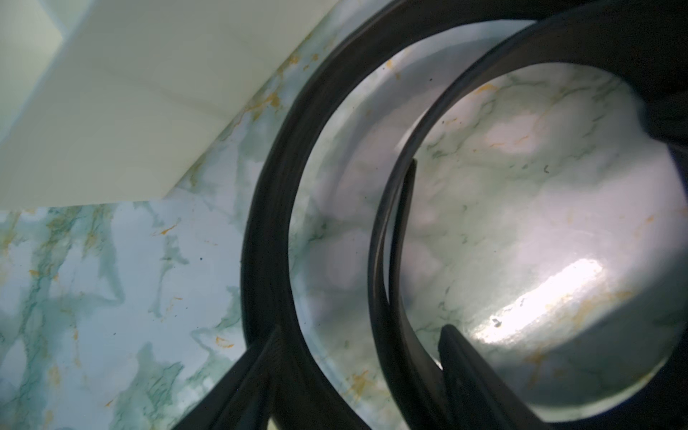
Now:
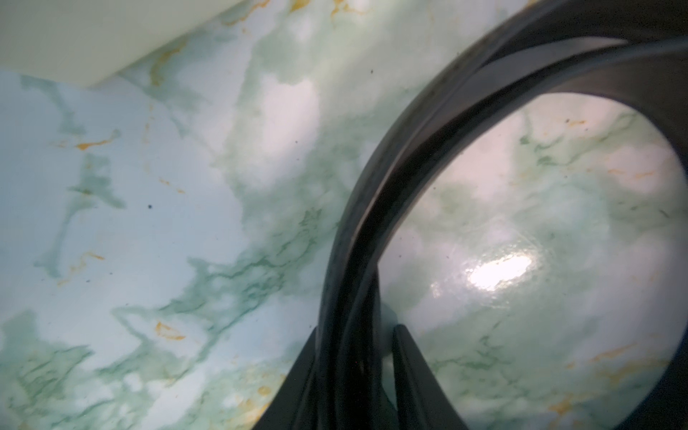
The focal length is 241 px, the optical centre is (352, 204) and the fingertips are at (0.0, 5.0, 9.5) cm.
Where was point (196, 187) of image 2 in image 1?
[223, 239]
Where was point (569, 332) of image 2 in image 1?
[513, 283]
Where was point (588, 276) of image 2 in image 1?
[509, 231]
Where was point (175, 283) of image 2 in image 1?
[222, 306]
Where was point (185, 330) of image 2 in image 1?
[233, 339]
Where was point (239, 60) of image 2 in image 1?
[232, 157]
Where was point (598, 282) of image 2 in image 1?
[522, 234]
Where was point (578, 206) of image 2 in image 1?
[477, 179]
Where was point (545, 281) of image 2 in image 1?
[475, 245]
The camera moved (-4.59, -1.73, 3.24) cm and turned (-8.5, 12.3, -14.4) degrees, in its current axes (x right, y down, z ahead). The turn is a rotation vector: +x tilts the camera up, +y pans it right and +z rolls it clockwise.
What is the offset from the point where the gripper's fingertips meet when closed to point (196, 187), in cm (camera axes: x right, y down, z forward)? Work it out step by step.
Same point in image 1: (223, 239)
Lens distortion: small
With the camera's turn undone = (223, 239) rotated by (8.5, -12.3, 14.4) degrees = (146, 160)
Disparity in x = 146 - 196 = -50 px
Pixels from centre = 146 - 352 = -206 px
Depth = (focal length * move right - pixels from centre * move ahead) / disparity = (241 * (-4.59) - (-206) * 3.24) / (-50) = (-1106.19 - (-667.44)) / (-50) = -438.75 / (-50) = 8.8 cm
Right of the camera = (x - centre x) * depth / focal length = (196 - 352) * 8.8 / 241 = -5.7 cm
Down from the camera = (y - centre y) * depth / focal length = (187 - 204) * 8.8 / 241 = -0.6 cm
Offset = (right, down, depth) - fingertips = (-5.7, -0.6, 8.8) - (0.0, 5.0, 9.5) = (-5.7, -5.6, -0.7) cm
If I closed now, would that point be between the fingertips? no
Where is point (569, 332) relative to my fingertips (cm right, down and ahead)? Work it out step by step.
Same point in image 1: (513, 283)
Lens distortion: small
With the camera's turn undone = (513, 283) rotated by (8.5, -12.3, 14.4) degrees = (426, 266)
Disparity in x = 426 - 569 = -143 px
Pixels from centre = 426 - 352 = 74 px
Depth = (focal length * move right - pixels from centre * move ahead) / disparity = (241 * (-4.59) - 74 * 3.24) / (-143) = (-1106.19 - 239.76) / (-143) = -1345.95 / (-143) = 9.4 cm
Right of the camera ≈ 8.5 cm
Down from the camera ≈ 4.7 cm
Offset = (right, down, depth) - fingertips = (8.5, 4.7, 9.4) - (0.0, 5.0, 9.5) = (8.5, -0.3, -0.1) cm
If I closed now, would that point be between the fingertips? no
